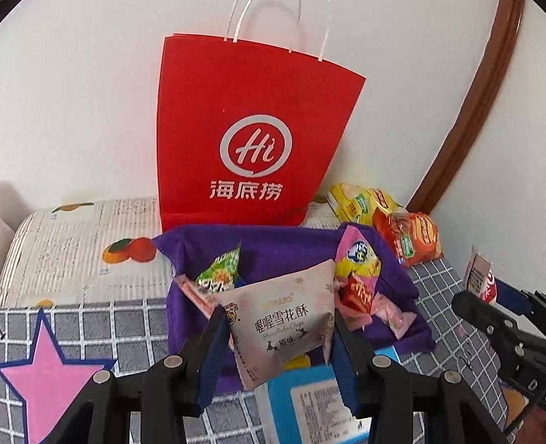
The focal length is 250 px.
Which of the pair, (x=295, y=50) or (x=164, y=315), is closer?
(x=164, y=315)

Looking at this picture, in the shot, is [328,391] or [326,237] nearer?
[328,391]

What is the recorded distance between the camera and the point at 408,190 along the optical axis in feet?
2.18

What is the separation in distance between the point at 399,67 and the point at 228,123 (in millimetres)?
376

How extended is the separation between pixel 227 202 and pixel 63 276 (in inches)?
10.13

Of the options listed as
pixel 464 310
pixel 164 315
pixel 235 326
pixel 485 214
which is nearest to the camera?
pixel 235 326

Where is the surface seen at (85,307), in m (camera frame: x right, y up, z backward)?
(-0.227, -0.094, -0.224)

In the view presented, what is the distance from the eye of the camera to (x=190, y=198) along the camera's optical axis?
30.8 centimetres

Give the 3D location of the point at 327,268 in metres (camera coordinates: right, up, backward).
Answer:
(0.027, -0.022, -0.118)

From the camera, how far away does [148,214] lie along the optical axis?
1.222ft

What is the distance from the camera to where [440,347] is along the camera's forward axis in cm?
30.5

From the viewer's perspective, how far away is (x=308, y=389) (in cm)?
18.1

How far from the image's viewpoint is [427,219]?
1.527ft

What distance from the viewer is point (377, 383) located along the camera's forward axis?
62 millimetres

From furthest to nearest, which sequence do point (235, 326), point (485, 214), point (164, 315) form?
point (485, 214) > point (164, 315) > point (235, 326)

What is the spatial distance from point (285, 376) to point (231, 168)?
233 millimetres

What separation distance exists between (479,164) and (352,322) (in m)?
0.60

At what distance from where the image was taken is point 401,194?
66.3 centimetres

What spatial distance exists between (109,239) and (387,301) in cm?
42.6

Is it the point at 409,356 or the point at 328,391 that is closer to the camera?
the point at 328,391

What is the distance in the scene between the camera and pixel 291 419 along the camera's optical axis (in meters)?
0.16

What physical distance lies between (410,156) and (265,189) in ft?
1.49

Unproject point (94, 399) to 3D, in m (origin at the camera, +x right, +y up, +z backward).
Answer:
(-0.053, -0.049, -0.045)
